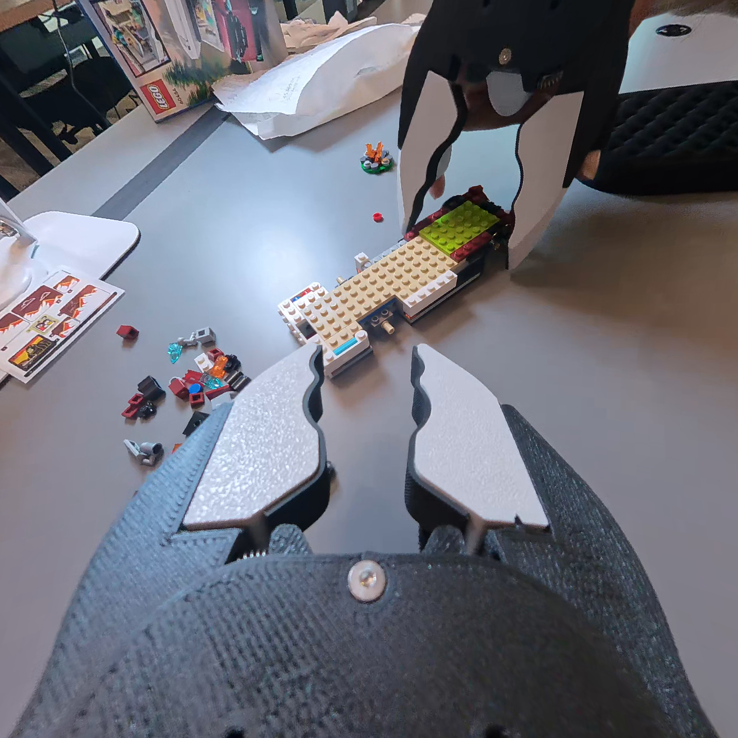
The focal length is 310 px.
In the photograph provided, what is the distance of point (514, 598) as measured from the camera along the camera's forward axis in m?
0.05

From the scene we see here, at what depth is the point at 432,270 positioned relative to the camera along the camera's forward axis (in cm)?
20.9

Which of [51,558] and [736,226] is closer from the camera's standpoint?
[51,558]

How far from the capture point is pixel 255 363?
0.22 metres

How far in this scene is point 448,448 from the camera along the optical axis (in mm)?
79

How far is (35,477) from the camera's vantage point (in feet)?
0.64

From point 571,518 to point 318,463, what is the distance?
0.06m

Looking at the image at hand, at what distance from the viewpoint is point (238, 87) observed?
428mm

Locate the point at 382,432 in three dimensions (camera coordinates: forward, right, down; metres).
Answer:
(0.181, 0.008, 0.037)

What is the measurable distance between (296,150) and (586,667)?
43.5 cm

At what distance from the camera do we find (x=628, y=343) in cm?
18.7

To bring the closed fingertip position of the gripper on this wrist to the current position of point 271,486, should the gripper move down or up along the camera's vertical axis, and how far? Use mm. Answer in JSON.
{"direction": "down", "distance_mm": 35}

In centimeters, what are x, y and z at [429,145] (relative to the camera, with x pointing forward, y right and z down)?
(19.1, 3.8, -13.8)

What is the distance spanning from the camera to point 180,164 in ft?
1.22

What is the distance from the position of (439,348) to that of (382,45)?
1.274 ft

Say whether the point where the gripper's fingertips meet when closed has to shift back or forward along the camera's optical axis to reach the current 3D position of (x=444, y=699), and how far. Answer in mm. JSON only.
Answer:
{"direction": "back", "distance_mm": 106}

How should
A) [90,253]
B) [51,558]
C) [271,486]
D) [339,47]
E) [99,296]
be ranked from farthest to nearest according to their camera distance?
[339,47], [90,253], [99,296], [51,558], [271,486]

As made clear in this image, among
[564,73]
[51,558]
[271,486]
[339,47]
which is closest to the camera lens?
[271,486]

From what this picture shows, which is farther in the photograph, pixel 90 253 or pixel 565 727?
pixel 90 253

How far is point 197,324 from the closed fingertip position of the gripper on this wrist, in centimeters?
16.6

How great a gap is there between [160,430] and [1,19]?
172.7 cm

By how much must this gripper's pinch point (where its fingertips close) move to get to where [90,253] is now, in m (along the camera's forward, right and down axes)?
(0.154, -0.268, -0.103)

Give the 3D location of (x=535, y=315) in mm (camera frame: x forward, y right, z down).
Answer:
(205, 110, -35)

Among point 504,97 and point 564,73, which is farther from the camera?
point 504,97

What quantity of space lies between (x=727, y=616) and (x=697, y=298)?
0.564 ft

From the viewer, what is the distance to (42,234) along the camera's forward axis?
32.4cm

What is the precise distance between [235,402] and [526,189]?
0.19 m
